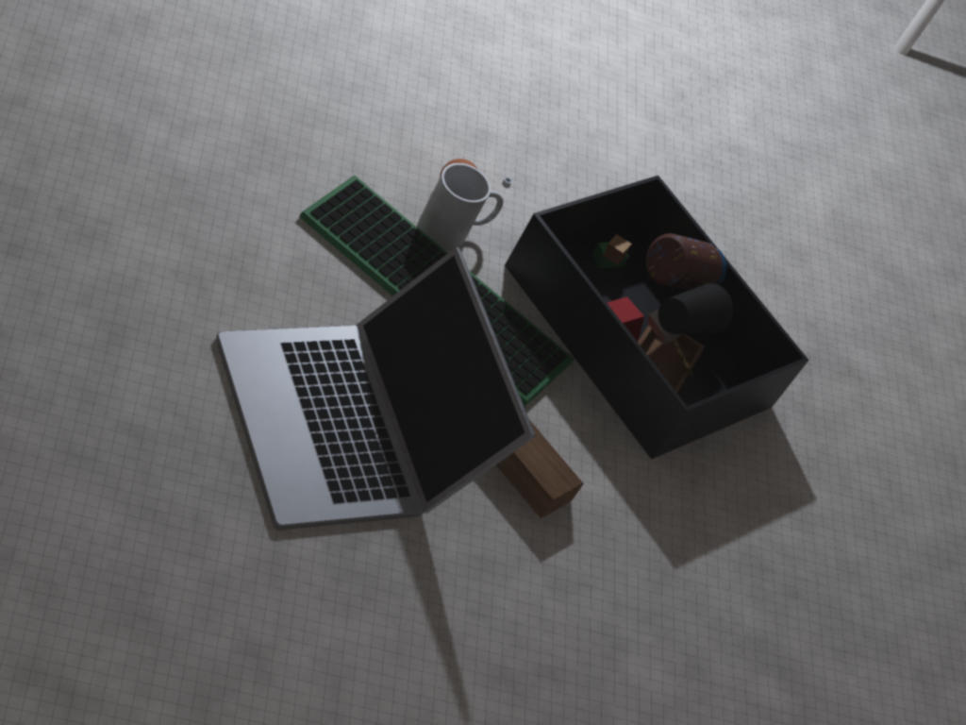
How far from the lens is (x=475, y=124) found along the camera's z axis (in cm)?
307.2

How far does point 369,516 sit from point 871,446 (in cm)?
86.4

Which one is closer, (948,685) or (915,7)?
(948,685)

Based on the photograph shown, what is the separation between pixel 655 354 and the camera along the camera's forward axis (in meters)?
2.889

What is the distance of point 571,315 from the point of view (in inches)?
110.68

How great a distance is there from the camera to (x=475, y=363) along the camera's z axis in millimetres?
2553

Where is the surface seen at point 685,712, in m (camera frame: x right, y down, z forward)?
(0.264, 0.457, 2.510)

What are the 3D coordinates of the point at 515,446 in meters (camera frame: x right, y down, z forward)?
(0.042, 0.109, 2.478)

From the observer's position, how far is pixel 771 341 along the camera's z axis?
287.1 centimetres

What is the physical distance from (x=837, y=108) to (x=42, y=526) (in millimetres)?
1743

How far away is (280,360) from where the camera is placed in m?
2.614

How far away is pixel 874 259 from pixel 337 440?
43.84 inches

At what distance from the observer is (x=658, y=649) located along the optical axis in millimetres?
2558

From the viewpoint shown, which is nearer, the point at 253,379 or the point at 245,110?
the point at 253,379

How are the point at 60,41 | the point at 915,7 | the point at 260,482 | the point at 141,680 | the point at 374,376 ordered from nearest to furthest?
the point at 141,680, the point at 260,482, the point at 374,376, the point at 60,41, the point at 915,7

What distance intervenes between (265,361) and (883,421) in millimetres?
998

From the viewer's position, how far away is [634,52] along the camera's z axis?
10.944ft
